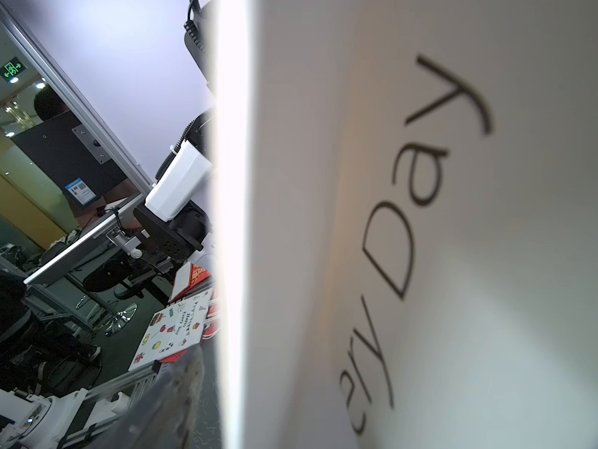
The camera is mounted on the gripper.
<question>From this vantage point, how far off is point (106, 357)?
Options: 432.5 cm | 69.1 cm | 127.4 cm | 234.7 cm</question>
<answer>234.7 cm</answer>
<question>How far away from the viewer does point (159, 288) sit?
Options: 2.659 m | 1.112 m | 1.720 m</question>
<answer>1.720 m</answer>
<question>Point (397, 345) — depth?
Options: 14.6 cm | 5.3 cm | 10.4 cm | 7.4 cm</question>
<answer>7.4 cm</answer>
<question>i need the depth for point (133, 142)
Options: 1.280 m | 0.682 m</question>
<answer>0.682 m</answer>
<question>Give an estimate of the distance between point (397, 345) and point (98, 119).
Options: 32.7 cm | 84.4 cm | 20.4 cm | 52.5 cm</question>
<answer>84.4 cm</answer>
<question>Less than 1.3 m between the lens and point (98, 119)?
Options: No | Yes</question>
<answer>Yes</answer>
